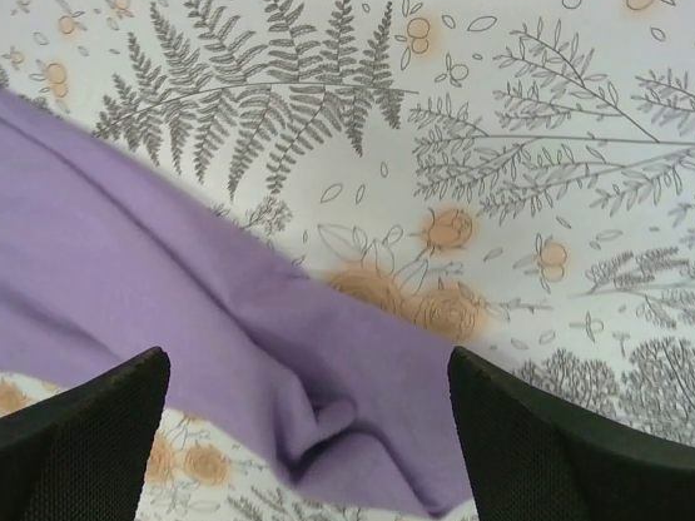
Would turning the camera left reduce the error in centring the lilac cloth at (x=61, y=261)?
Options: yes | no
yes

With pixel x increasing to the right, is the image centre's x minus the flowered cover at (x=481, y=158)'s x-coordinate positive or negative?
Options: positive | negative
negative

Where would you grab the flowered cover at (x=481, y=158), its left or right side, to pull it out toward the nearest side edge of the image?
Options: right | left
right

